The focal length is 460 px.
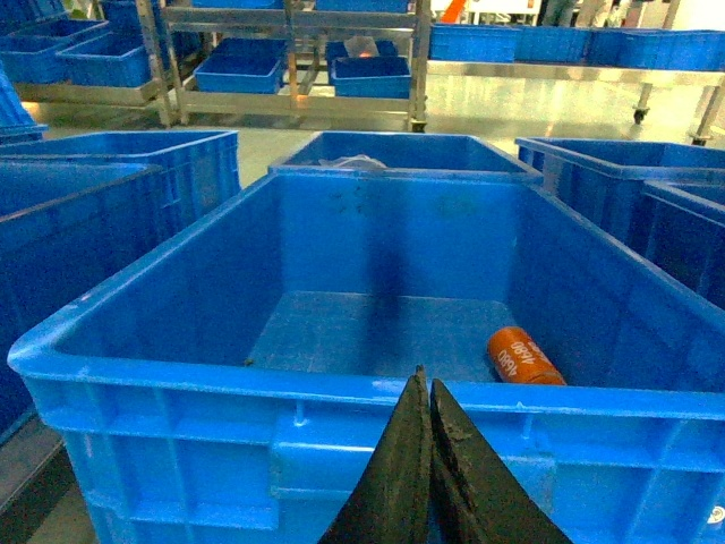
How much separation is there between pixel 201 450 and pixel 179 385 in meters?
0.037

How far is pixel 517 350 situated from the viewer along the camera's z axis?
0.415m

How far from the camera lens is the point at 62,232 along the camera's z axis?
409 mm

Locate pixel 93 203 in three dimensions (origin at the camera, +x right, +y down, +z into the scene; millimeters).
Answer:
(-278, -80, 453)

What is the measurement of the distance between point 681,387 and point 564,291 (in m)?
0.171

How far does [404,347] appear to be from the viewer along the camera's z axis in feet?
1.626

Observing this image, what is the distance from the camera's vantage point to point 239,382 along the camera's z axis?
16.2 cm

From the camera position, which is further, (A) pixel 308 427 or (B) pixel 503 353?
(B) pixel 503 353

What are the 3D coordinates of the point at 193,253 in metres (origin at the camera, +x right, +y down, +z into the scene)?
(-0.124, -0.020, 0.316)

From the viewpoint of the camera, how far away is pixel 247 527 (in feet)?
0.635

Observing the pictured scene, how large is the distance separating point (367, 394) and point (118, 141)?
3.536 feet

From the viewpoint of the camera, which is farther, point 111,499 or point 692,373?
point 692,373

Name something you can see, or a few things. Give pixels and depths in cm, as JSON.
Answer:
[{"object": "orange cap", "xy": [523, 357], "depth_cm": 40.5}]

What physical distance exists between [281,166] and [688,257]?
47.4 cm

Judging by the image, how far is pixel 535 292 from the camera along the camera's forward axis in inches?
19.02

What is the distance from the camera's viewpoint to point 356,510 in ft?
0.208

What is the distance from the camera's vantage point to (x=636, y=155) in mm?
977

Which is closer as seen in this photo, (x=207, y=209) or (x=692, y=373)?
(x=692, y=373)
